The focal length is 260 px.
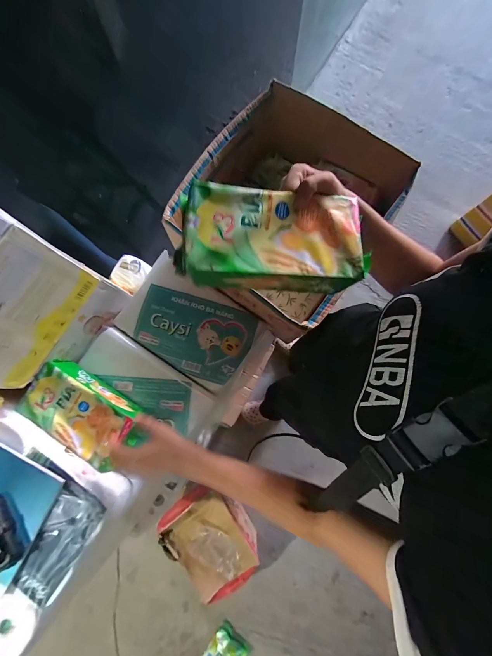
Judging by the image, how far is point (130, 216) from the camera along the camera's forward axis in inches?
53.95

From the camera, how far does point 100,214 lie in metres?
1.322

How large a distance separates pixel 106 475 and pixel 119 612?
1215 mm

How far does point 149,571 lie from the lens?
46.49 inches

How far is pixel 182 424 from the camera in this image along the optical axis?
55.2 centimetres

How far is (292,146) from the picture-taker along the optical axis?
2.209 feet

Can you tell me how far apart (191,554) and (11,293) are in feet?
3.848

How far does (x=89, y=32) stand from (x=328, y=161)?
146.6 centimetres

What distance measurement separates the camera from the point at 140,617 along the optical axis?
3.709 feet

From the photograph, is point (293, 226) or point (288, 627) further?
point (288, 627)

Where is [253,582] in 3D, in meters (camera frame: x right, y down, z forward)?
(0.038, 1.206, 1.233)

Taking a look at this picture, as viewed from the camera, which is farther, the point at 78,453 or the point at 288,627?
the point at 288,627

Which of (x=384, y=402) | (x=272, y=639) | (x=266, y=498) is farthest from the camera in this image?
(x=272, y=639)

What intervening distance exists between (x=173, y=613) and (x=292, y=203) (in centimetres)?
168.4

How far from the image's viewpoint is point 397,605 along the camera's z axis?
198 millimetres

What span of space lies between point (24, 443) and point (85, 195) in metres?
1.168

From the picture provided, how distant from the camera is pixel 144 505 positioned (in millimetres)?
845

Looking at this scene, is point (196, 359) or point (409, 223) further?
point (409, 223)

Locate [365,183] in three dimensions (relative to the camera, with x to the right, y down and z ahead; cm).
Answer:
(29.9, -36.3, 65.2)

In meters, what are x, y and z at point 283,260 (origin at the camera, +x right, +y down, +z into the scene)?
(0.042, -0.076, 0.295)

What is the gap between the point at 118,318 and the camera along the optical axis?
60.6 centimetres

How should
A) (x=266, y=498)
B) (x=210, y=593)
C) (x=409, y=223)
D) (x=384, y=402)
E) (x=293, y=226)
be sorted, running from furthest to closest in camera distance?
1. (x=409, y=223)
2. (x=210, y=593)
3. (x=266, y=498)
4. (x=293, y=226)
5. (x=384, y=402)

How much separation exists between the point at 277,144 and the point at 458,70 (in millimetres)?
2089
